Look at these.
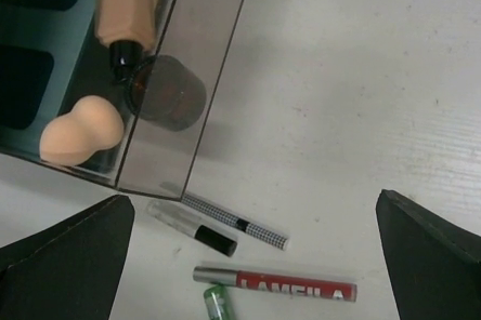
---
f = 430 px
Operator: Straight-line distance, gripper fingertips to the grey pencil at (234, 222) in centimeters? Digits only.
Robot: 21.1
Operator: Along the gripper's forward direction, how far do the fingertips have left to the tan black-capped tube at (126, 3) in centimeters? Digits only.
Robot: 19.3
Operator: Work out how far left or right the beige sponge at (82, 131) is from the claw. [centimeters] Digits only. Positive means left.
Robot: 11.7
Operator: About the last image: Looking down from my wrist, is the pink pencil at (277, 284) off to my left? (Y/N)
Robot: N.
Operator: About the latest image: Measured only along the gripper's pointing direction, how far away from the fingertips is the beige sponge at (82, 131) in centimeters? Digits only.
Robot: 10.8
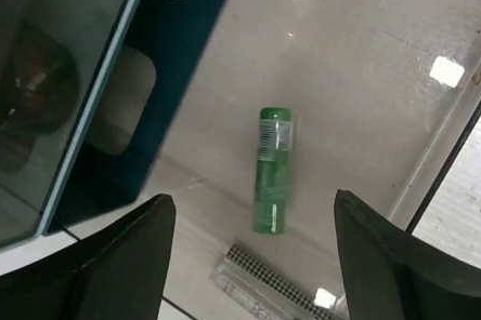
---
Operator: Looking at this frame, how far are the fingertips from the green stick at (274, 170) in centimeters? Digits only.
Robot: 9.3
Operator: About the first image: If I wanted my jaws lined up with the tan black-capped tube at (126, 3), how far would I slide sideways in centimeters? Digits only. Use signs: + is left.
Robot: 9.5
